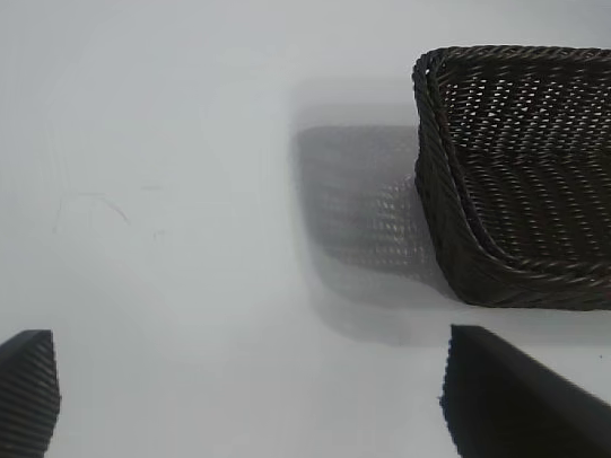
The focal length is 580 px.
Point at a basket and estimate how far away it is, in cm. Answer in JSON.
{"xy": [514, 164], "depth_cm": 49.1}
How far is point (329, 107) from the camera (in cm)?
52.7
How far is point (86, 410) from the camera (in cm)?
34.6
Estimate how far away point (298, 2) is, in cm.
62.0
